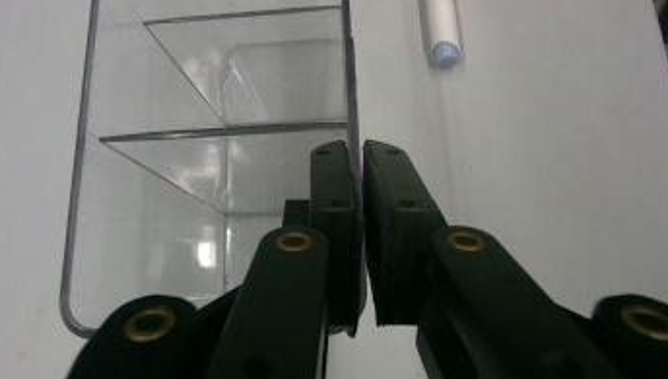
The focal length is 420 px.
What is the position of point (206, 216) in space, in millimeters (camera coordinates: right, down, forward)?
(-58, 12, 191)

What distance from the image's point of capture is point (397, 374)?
0.17 metres

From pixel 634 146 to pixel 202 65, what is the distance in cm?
20.4

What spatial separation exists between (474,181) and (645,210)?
72 mm

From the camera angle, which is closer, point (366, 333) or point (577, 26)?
point (366, 333)

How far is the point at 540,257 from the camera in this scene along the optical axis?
0.18m

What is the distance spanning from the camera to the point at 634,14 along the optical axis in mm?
201

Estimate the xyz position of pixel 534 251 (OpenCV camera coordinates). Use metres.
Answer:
(0.086, 0.027, 0.180)

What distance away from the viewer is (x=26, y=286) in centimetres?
19.2

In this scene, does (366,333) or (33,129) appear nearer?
(366,333)

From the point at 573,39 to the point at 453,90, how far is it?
0.202 ft

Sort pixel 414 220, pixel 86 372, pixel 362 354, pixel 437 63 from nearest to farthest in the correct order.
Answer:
pixel 86 372
pixel 414 220
pixel 362 354
pixel 437 63

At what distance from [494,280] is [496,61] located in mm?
163

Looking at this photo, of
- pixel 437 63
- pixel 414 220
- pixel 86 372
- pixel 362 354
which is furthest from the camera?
pixel 437 63

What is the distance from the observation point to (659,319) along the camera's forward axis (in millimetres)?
62

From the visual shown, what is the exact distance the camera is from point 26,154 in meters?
0.21

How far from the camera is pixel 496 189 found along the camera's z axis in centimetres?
18.7

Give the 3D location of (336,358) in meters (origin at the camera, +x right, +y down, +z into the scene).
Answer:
(0.001, 0.071, 0.176)

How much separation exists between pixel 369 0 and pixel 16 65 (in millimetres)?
188

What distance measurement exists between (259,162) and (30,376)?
0.14 meters

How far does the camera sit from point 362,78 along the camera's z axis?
0.668ft

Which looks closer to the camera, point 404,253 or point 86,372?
point 86,372

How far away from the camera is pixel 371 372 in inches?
6.86
